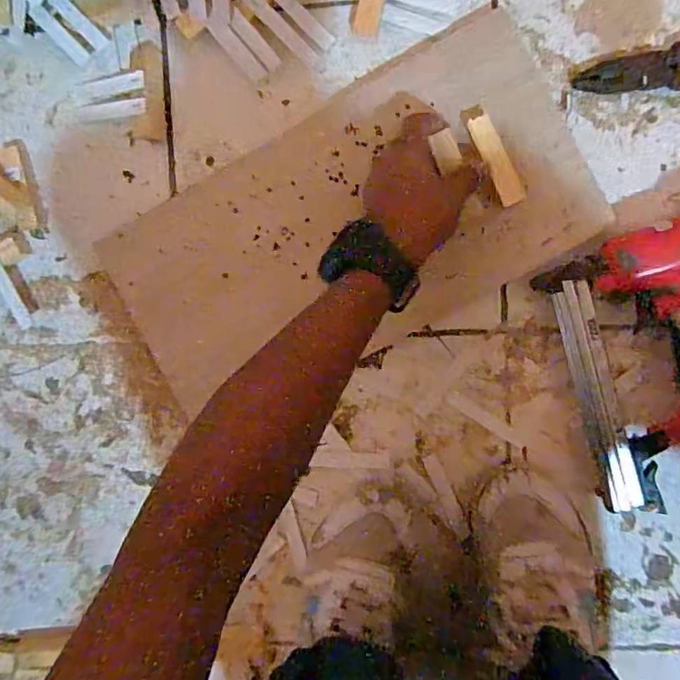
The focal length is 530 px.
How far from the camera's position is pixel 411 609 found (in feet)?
1.50

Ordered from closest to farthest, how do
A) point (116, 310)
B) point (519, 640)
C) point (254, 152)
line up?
point (519, 640), point (254, 152), point (116, 310)

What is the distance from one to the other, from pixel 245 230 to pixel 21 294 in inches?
9.17

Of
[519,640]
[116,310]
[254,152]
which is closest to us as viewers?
[519,640]

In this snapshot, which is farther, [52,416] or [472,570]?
[52,416]

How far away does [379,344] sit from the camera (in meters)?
0.49

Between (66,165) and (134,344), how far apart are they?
0.18 metres

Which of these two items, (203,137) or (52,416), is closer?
(203,137)

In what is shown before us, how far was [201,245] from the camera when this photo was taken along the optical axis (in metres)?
0.50

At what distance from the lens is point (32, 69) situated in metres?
0.48

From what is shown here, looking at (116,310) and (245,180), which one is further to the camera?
(116,310)

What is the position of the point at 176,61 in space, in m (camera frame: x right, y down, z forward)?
(-0.149, -0.256, 0.462)

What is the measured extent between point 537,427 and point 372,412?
0.15m

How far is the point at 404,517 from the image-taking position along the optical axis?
48.0cm

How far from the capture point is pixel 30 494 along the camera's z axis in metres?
0.56

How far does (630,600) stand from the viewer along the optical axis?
1.663 feet

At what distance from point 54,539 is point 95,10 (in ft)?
1.68

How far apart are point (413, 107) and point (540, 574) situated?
0.41 m

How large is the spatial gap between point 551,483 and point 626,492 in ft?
0.20

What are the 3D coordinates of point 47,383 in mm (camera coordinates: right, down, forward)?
(-288, 40, 543)

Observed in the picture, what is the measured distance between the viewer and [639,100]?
0.43 meters

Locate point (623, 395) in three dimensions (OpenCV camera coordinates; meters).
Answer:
(0.243, 0.046, 0.447)

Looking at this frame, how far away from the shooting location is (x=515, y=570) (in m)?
0.45
